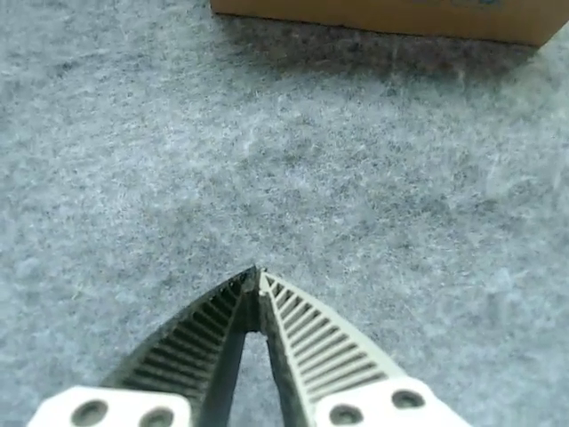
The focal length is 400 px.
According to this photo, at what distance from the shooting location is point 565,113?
165 mm

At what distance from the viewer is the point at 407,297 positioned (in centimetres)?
14.8

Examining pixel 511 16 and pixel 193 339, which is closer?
pixel 193 339

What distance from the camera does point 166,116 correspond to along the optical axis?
6.53 inches

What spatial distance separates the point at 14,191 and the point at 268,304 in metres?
0.117

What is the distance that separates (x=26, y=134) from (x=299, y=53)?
118mm

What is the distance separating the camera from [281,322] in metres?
0.101

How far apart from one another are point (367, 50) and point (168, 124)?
90 mm

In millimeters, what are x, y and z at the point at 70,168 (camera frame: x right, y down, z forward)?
(-85, -18, 161)

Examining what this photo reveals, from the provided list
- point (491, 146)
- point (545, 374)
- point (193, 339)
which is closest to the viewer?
point (193, 339)

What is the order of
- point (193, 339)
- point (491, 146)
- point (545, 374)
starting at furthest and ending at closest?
point (491, 146)
point (545, 374)
point (193, 339)

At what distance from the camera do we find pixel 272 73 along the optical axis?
170 millimetres

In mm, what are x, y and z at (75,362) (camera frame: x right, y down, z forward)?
(-75, 53, 144)

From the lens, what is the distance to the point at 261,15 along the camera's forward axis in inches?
6.95

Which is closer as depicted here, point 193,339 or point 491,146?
point 193,339

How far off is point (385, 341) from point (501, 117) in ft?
0.334

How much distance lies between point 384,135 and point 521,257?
6.9 cm

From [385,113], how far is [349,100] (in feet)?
0.051

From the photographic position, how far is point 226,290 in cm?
11.5

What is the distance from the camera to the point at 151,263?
0.152m

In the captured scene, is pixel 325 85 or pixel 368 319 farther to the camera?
pixel 325 85

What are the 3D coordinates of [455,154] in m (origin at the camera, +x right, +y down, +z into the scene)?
(0.068, -0.024, 0.161)

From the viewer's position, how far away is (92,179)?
16.0 cm
